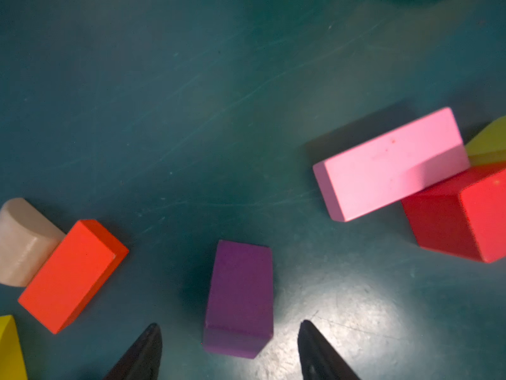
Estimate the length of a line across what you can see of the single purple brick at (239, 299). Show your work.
Real span ≈ 2.9 cm
Edge pixels: (208, 295), (273, 305)
Span in pixels = sqrt((273 - 208)^2 + (305 - 295)^2) = 66 px
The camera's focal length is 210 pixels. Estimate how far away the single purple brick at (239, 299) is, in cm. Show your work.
Depth = focal length * real span / span in pixels = 210 * 2.9 / 66 = 9.2 cm
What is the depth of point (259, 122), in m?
0.110
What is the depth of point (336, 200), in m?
0.098
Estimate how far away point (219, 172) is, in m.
0.112
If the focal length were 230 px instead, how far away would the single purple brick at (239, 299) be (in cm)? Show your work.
Depth = focal length * real span / span in pixels = 230 * 2.9 / 66 = 10.1 cm
